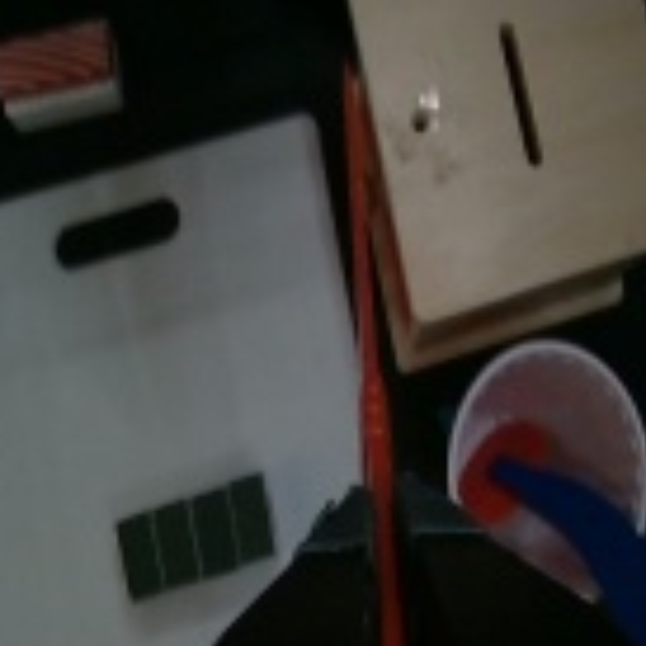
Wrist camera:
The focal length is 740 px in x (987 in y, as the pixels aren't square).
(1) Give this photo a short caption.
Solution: Gripper above toy sushi and a board
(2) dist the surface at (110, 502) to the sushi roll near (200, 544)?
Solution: About 6.2 cm
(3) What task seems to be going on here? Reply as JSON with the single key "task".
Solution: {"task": "handling toy sushi pieces with a gripper"}
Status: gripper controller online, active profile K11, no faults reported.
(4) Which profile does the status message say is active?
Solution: The active profile is K11.
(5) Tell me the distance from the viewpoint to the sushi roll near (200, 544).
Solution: About 45.2 cm
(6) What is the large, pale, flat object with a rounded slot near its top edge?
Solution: It looks like a white cutting board with a handle hole.
